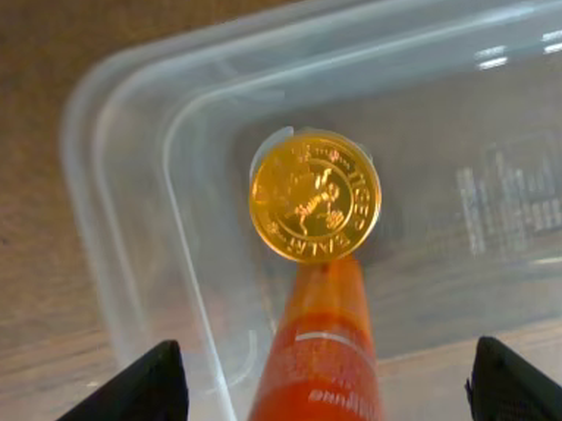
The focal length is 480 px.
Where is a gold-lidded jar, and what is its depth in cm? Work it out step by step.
Position in the image: (313, 182)
Edges: (250, 195), (380, 195)
Span in the image = 380 − 250 = 130 px
Actual span ≈ 3.8 cm
Distance = focal length × actual span / span in the image = 480 × 3.8 / 130 = 14.0 cm
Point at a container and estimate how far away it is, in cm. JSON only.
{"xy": [555, 77], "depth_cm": 19.3}
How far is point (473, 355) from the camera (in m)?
0.203
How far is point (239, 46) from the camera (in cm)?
19.3
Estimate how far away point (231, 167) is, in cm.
19.7
